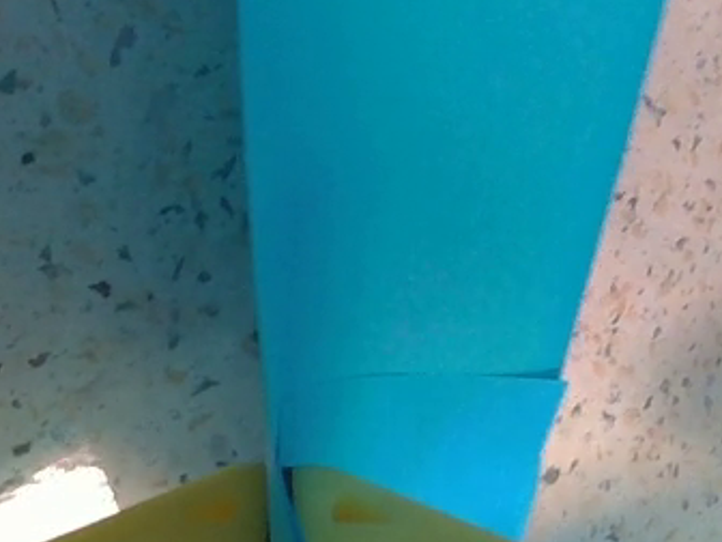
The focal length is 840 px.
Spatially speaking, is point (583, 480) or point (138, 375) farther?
point (583, 480)

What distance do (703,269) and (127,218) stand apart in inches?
4.49

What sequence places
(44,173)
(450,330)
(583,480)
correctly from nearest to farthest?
(44,173) < (450,330) < (583,480)

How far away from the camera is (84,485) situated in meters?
0.105

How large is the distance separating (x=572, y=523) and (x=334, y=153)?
8.7 cm

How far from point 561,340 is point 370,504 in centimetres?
7.5

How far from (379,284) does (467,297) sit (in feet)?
0.055

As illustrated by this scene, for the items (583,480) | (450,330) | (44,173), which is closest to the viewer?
(44,173)

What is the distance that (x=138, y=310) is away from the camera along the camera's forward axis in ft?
0.339

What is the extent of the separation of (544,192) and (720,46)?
0.047m

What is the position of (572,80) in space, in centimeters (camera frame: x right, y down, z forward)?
(3.4, -3.1, 13.6)

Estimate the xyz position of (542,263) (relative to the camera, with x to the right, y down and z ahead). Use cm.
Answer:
(2.9, -0.1, 14.1)

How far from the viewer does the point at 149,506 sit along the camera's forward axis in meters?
0.078

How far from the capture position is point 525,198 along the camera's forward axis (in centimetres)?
13.6

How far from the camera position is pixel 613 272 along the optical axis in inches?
5.96

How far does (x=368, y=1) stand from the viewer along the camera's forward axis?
114 millimetres

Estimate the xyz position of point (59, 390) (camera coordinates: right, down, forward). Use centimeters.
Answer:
(-3.7, 1.5, 10.0)

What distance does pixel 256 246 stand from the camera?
11.4 centimetres

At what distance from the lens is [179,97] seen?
0.100m

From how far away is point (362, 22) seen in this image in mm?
114

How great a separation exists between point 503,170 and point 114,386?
2.65 inches

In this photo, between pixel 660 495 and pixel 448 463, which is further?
pixel 660 495
